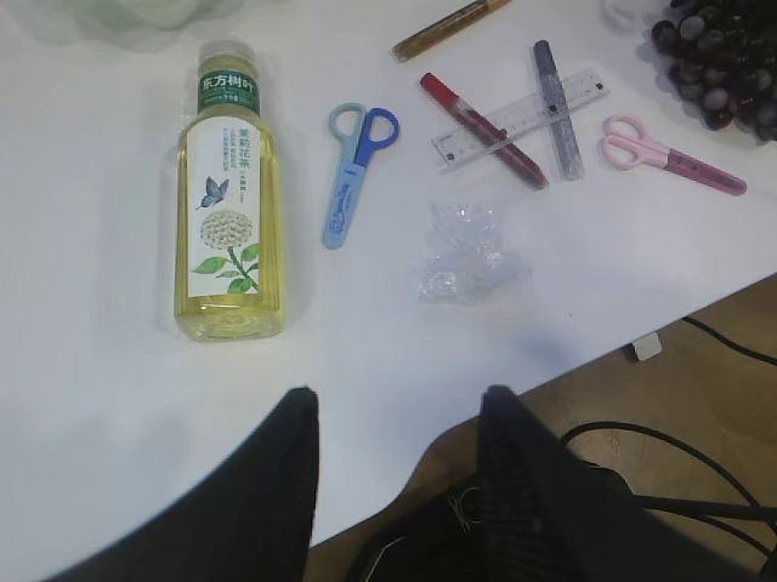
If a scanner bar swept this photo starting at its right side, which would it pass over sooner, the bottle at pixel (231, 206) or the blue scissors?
the blue scissors

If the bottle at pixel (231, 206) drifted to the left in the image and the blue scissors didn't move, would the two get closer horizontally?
no

